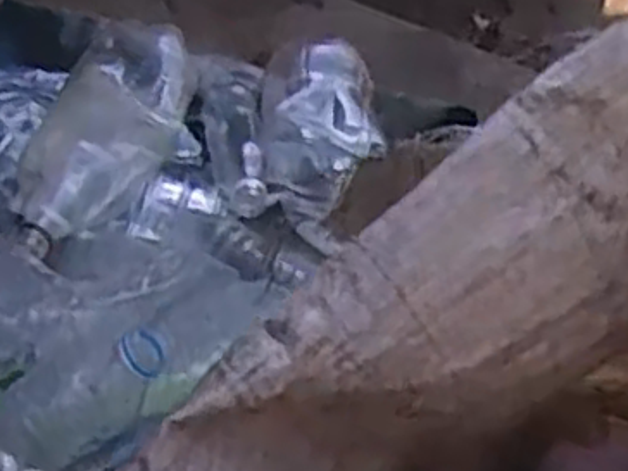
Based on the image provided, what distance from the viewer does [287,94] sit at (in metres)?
1.04

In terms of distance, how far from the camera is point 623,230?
633mm

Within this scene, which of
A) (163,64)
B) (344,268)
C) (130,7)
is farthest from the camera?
(130,7)

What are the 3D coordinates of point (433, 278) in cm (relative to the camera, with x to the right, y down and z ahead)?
(5.9, 2.2, 58.3)

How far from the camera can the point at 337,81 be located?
41.23 inches

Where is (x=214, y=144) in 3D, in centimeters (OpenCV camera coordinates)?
(-9.0, -8.3, 102.7)

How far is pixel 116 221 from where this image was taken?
95.2 cm

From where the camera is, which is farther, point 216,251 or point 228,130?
point 228,130

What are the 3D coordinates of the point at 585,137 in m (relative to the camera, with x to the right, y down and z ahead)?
(0.135, -0.049, 0.591)

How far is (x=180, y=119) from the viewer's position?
1.00 m

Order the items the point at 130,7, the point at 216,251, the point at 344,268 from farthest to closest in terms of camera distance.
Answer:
the point at 130,7
the point at 216,251
the point at 344,268

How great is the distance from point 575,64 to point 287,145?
0.45 metres

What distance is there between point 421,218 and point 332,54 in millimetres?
514

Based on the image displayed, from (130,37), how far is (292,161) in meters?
0.19

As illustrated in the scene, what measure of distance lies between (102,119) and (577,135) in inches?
18.81

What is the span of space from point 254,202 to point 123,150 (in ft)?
0.39

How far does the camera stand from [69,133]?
3.082 ft

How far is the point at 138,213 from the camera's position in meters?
0.96

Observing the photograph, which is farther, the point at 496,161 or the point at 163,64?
the point at 163,64

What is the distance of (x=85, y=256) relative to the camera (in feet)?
3.06

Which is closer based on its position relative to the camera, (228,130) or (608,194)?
(608,194)

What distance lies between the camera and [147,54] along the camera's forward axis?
3.305ft
